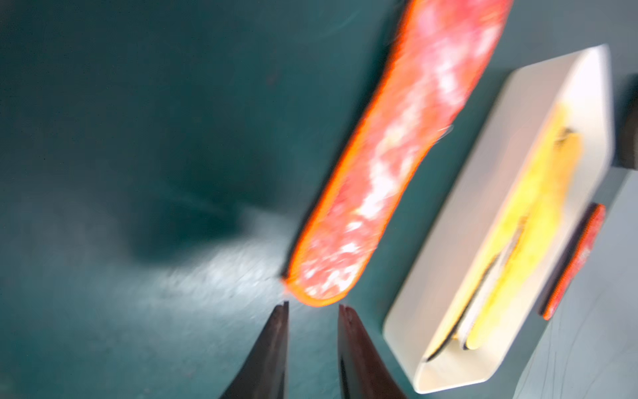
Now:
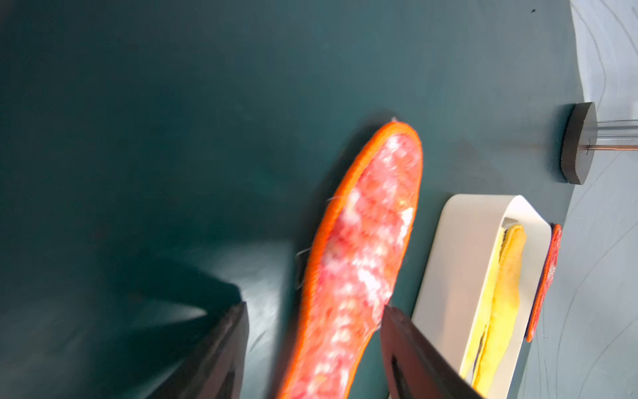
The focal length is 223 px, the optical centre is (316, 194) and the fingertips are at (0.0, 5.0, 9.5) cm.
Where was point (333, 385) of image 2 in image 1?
[396, 161]
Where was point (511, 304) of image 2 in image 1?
[552, 217]
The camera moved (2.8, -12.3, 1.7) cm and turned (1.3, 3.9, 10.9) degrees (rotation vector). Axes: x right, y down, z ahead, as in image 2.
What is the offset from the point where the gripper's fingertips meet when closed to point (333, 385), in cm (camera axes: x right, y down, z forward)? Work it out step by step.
Same point in image 1: (396, 161)
Lens distortion: small
Without the rotation = (396, 161) rotated by (-1.3, -3.9, -10.9) degrees = (372, 154)
Disparity in y = 154 - 385 = -231 px
Pixels from centre = 154 - 194 = -40 px
Depth = (focal length * move down - pixels from centre * move ahead) / disparity = (223 * (-12.3) - (-40) * 1.7) / (-231) = (-2742.9 - (-68)) / (-231) = -2674.9 / (-231) = 11.6 cm
Right of the camera: about 0.9 cm
Down from the camera: about 9.3 cm
Offset = (right, down, depth) - fingertips = (0.9, 9.3, 11.6) - (0.0, 5.0, 9.5) = (0.9, 4.3, 2.1) cm
If I closed now, would that point be between the fingertips? no
